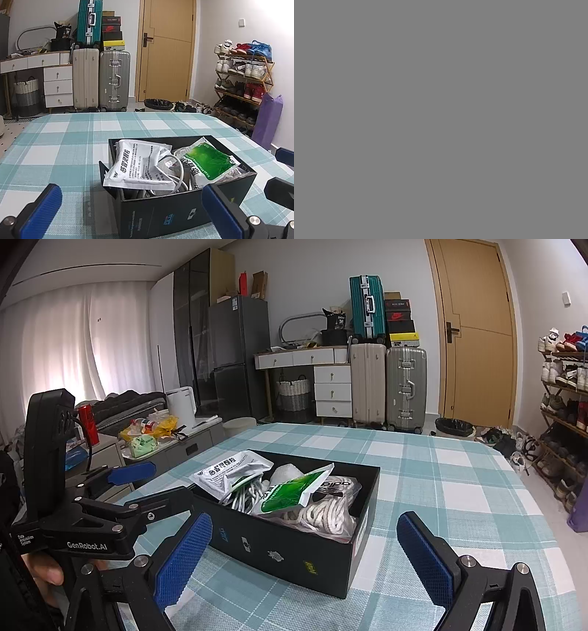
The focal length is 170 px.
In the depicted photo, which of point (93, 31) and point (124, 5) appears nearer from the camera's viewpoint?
point (93, 31)

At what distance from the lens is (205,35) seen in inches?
88.37

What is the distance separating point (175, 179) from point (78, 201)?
138 millimetres

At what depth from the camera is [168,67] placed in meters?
2.485

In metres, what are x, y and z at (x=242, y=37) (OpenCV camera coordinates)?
(1.137, -0.985, 1.557)

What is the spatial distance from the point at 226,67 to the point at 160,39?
1.154 metres

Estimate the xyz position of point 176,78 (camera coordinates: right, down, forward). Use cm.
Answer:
(48.0, -65.5, 259.6)

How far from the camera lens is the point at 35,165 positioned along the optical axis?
25.0 cm

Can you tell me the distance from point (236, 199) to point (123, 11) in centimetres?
246.1

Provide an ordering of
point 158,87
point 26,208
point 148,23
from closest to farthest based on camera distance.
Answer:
point 26,208
point 148,23
point 158,87

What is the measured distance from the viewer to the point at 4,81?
1.479m

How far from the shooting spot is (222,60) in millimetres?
1644

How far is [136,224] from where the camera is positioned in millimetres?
138

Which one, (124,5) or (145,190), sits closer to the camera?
(145,190)

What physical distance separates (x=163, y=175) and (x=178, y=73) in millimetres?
2587

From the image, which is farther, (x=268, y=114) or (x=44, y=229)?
(x=268, y=114)

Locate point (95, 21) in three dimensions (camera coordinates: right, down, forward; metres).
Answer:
(-0.545, -1.117, 1.576)

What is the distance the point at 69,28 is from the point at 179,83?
1.822 metres

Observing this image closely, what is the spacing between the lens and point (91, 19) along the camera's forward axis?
1549mm

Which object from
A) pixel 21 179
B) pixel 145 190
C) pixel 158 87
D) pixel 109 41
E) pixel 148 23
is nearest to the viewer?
pixel 145 190

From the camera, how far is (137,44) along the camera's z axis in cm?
222.6

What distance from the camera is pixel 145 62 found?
2.362m

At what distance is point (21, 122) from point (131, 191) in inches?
75.99
